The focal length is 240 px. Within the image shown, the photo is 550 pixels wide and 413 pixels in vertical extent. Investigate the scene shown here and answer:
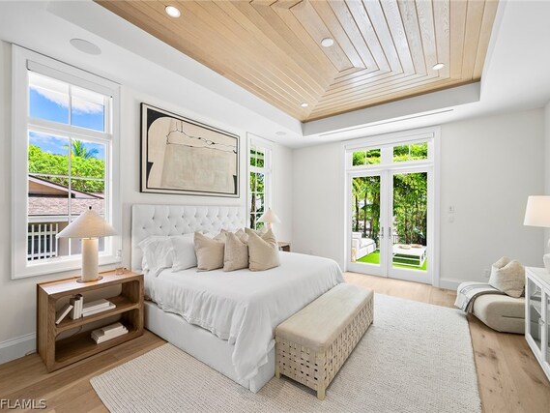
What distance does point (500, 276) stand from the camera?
2.67 metres

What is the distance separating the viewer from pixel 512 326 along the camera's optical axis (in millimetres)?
2378

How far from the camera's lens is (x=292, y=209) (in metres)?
5.65

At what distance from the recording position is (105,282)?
228 centimetres

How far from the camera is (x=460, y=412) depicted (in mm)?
1494

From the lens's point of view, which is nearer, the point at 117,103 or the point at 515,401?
the point at 515,401

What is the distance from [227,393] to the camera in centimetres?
173

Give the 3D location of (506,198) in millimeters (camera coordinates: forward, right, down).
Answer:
(3333, 3330, -112)

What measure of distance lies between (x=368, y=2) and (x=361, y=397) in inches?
114

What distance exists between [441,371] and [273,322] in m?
1.41

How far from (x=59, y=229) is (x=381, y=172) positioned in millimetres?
4690

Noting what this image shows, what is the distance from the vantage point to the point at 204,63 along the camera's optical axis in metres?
2.77

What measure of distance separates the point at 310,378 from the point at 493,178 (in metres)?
3.78

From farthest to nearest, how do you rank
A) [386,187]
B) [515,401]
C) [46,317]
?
1. [386,187]
2. [46,317]
3. [515,401]

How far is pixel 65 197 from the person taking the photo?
2.57 m

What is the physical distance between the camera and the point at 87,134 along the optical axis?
2647 mm

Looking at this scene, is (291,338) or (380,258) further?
(380,258)

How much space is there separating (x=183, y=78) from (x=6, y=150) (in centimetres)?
164

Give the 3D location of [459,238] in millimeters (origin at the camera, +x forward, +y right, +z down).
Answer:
(3672, 2903, 499)

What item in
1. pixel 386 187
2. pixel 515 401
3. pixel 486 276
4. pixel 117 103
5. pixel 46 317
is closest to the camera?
pixel 515 401

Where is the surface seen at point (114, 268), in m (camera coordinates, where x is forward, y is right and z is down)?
(2.80, -1.76, 0.68)

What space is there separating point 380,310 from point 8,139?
4132 millimetres

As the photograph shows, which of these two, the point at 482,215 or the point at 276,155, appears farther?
the point at 276,155
